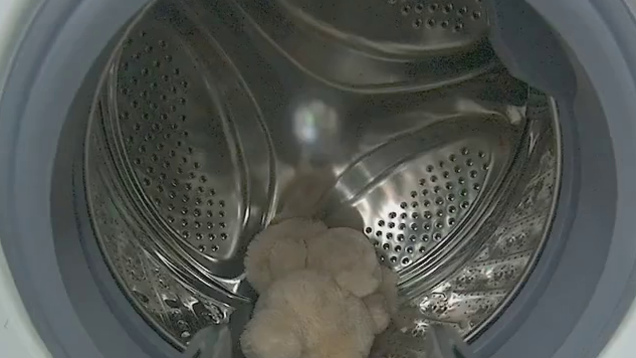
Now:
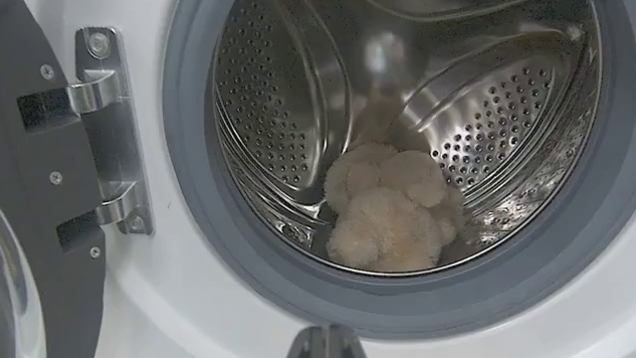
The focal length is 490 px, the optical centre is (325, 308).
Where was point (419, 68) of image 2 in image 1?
[353, 142]
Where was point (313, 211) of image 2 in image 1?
[233, 285]
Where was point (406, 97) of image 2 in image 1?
[338, 170]
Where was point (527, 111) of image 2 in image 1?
[465, 192]
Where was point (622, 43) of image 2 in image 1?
[598, 159]
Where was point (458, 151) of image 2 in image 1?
[393, 228]
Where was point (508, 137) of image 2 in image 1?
[445, 217]
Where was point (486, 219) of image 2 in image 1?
[422, 304]
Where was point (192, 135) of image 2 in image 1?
[35, 238]
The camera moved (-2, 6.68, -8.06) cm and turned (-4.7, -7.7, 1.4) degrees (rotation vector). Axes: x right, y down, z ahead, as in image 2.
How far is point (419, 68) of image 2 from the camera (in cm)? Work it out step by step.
Same point in image 1: (353, 142)
Lens distortion: small
Without the rotation = (353, 142) rotated by (4.7, 7.7, -1.4) degrees = (417, 91)
Disparity in y = 91 - 68 = 23 px
Pixels from centre = 91 - 308 = -217 px
Depth = (focal length × move down - pixels from centre × move ahead) / disparity = (490 × 6.68 - (-217) × (-8.06)) / 23 = (3273.2 - 1749.02) / 23 = 1524.18 / 23 = 66.3 cm
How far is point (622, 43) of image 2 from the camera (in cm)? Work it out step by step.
Same point in image 1: (598, 159)
Lens distortion: too large to triangulate
Depth by eye ≈ 29.1 cm
